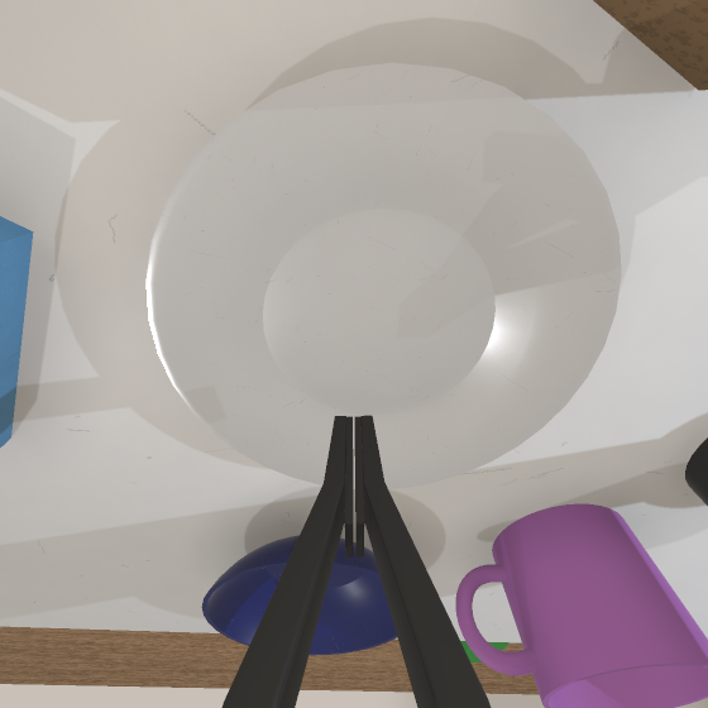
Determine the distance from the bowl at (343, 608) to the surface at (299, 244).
about 278 millimetres
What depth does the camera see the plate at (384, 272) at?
about 134 millimetres
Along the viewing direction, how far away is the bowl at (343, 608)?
about 272 millimetres
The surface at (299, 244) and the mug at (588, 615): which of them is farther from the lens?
the mug at (588, 615)
